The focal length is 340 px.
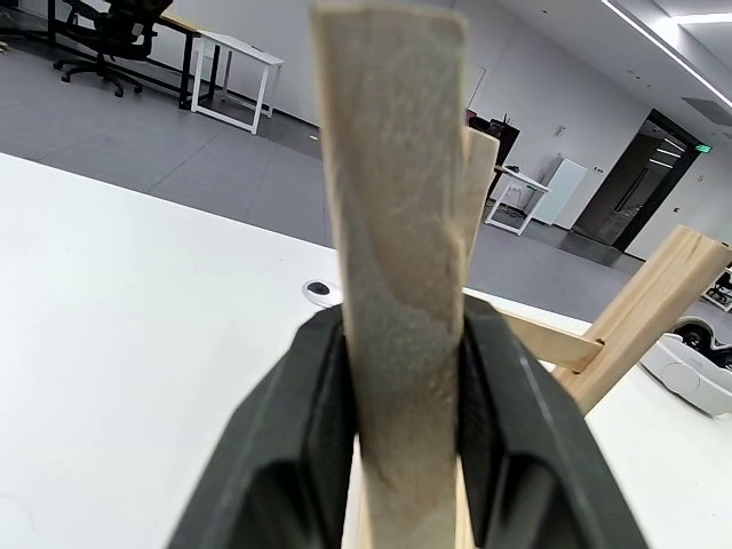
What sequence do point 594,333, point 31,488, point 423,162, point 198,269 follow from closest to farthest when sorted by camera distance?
point 423,162, point 31,488, point 594,333, point 198,269

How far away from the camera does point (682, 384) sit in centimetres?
60.6

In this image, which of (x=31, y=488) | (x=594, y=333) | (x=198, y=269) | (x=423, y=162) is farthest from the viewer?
(x=198, y=269)

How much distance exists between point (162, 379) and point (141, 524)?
0.330ft

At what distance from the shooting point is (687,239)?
0.674 feet

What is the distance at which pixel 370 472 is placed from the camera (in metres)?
0.079

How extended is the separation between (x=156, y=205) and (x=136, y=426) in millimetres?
324

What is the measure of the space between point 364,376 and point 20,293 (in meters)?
0.341

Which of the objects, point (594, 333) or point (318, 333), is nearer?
point (318, 333)

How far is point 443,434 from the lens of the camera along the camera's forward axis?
0.074 meters

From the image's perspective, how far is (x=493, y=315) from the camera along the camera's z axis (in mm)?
73

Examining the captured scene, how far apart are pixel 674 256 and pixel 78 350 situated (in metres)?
0.404

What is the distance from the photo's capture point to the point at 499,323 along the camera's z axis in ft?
0.233

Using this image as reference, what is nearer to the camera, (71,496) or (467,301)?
(467,301)

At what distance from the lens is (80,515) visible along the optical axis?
0.586ft

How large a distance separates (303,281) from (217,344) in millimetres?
160

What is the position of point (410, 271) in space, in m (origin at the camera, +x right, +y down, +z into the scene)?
(0.005, -0.004, 0.064)

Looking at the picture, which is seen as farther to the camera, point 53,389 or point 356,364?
point 53,389

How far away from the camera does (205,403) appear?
258 mm

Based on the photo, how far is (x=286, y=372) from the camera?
6.2cm

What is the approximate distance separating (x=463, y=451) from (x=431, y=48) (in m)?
0.075

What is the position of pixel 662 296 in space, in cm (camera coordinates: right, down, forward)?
(17.0, 0.3, 20.9)

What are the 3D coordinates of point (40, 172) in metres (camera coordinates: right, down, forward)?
(-0.398, -0.140, 0.400)
